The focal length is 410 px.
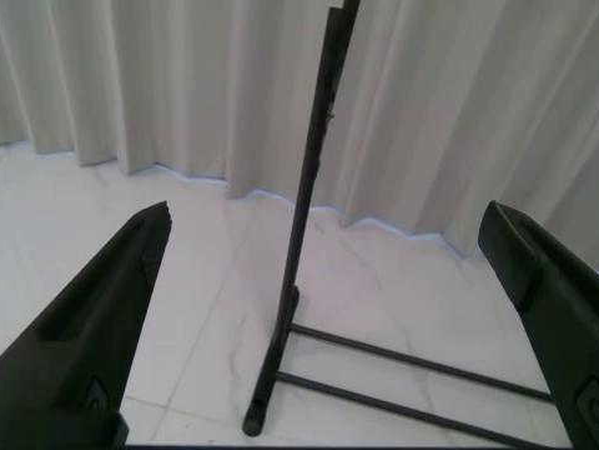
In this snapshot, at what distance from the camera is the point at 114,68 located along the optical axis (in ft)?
3.960

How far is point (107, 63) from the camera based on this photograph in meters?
1.231

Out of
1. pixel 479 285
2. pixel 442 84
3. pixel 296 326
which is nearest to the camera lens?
pixel 296 326

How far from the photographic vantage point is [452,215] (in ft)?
4.517

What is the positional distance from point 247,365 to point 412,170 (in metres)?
0.784

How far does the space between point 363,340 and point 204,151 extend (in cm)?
81.2

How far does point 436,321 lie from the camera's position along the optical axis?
44.51 inches

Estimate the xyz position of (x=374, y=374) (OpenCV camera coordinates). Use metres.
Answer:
(0.181, 0.357, 0.966)

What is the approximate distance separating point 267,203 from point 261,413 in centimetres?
76.4

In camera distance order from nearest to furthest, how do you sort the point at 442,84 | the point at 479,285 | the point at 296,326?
1. the point at 296,326
2. the point at 442,84
3. the point at 479,285

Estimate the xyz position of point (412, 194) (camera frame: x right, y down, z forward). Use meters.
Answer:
(0.371, -0.099, 1.333)

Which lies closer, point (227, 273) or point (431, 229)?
point (227, 273)

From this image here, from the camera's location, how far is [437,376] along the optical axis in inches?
38.86

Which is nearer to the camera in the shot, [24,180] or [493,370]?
[493,370]

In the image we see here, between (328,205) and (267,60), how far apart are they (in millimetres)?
517

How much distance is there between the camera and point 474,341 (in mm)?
1098

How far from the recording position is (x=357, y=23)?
1.056 metres

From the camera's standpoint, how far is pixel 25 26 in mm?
1201

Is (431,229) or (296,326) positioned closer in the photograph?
(296,326)

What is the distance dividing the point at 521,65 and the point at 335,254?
0.731 metres

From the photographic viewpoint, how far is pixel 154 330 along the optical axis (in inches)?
37.56

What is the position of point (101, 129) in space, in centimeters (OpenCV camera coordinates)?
(-67.7, -32.7, 137.3)

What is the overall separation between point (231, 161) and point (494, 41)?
0.820 metres
